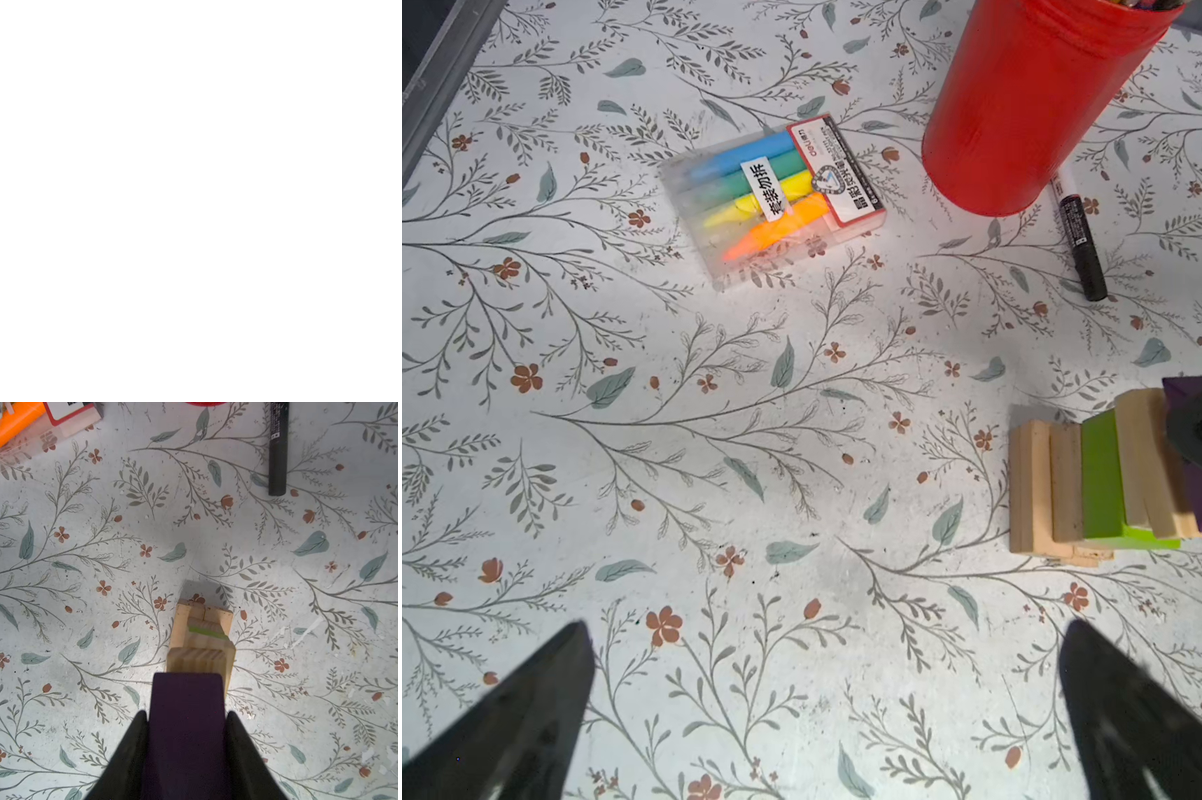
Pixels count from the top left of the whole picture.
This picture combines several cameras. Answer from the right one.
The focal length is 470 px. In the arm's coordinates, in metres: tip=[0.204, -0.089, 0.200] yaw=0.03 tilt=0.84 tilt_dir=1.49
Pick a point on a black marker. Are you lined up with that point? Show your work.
Black marker: pixel (1077, 240)
Spot straight below the gripper: (781, 602)
Offset right in the image: about 0.222 m
Offset up in the image: about 0.237 m
Image right, in the arm's axes = (cos(yaw), sin(yaw)) = (cos(0.03), sin(0.03)) = (1.000, 0.030)
Image up, in the arm's axes = (-sin(yaw), cos(yaw)) = (-0.030, 1.000)
Move = offset right * image right + offset up * image up = 0.222 * (1.000, 0.030) + 0.237 * (-0.030, 1.000) = (0.215, 0.244) m
Target = tip + move = (0.204, -0.089) + (0.215, 0.244) = (0.419, 0.155) m
Length of the move = sqrt(0.215^2 + 0.244^2) = 0.325 m
Lined up (within 0.02 m)? 0.325 >= 0.02, so no
